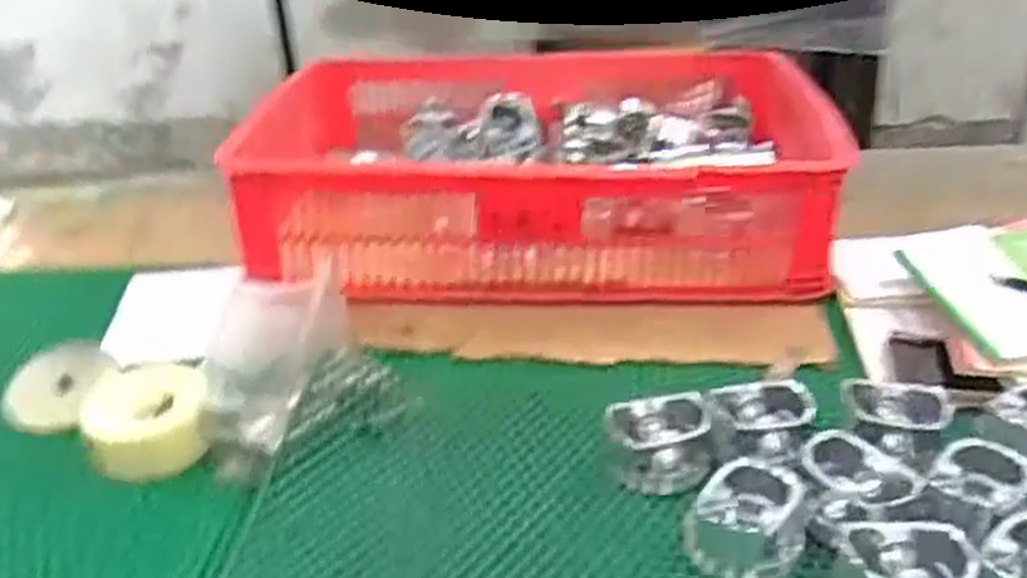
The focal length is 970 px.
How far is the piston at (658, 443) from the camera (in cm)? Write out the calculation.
Opposite edges: (605, 444), (712, 444)
Real size ≈ 8.1 cm
Apparent size = 712 − 605 = 107 px
Depth = focal length × real size / apparent size = 970 × 8.1 / 107 = 73.4 cm
